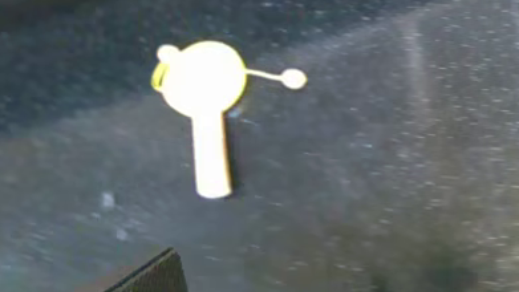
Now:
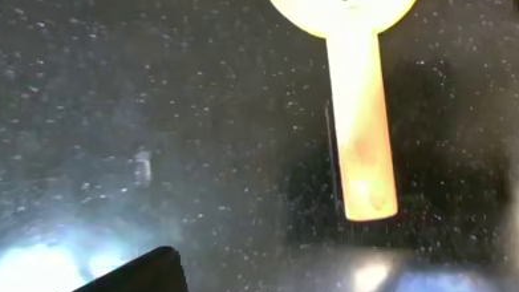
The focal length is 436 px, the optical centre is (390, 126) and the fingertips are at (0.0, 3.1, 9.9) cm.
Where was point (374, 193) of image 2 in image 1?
[219, 183]
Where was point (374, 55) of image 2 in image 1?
[221, 121]
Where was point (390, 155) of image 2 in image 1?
[228, 163]
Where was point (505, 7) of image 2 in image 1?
[280, 87]
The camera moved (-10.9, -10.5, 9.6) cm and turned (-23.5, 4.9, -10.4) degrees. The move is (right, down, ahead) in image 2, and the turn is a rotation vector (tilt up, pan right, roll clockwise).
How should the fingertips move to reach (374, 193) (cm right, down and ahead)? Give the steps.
Same point in image 1: (219, 183)
Lens distortion: small
With the camera's turn undone = (219, 183) rotated by (23.5, -4.9, 10.4) degrees = (174, -39)
Parallax in y = -39 - 193 = -232 px
Pixels from centre = -39 - 126 = -165 px
Depth = (focal length · move down - pixels from centre · move ahead) / parallax = (436 · (-10.5) - (-165) · 9.6) / (-232) = (-4578 - (-1584)) / (-232) = -2994 / (-232) = 12.9 cm
Right of the camera = (x - centre x) · depth / focal length = (374 - 390) · 12.9 / 436 = -0.5 cm
Down from the camera = (y - centre y) · depth / focal length = (193 - 126) · 12.9 / 436 = 2.0 cm
Offset = (right, down, depth) - fingertips = (-0.5, 2.0, 12.9) - (0.0, 3.1, 9.9) = (-0.5, -1.1, 3.0) cm
Between the fingers? no
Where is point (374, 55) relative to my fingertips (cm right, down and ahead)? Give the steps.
Same point in image 1: (221, 121)
Lens distortion: small
With the camera's turn undone = (221, 121) rotated by (23.5, -4.9, 10.4) degrees = (176, -114)
Parallax in x = 176 - 374 = -198 px
Pixels from centre = 176 - 390 = -214 px
Depth = (focal length · move right - pixels from centre · move ahead) / parallax = (436 · (-10.9) - (-214) · 9.6) / (-198) = (-4752.4 - (-2054.4)) / (-198) = -2698 / (-198) = 13.6 cm
Right of the camera = (x - centre x) · depth / focal length = (374 - 390) · 13.6 / 436 = -0.5 cm
Down from the camera = (y - centre y) · depth / focal length = (55 - 126) · 13.6 / 436 = -2.2 cm
Offset = (right, down, depth) - fingertips = (-0.5, -2.2, 13.6) - (0.0, 3.1, 9.9) = (-0.5, -5.3, 3.7) cm
Between the fingers? no
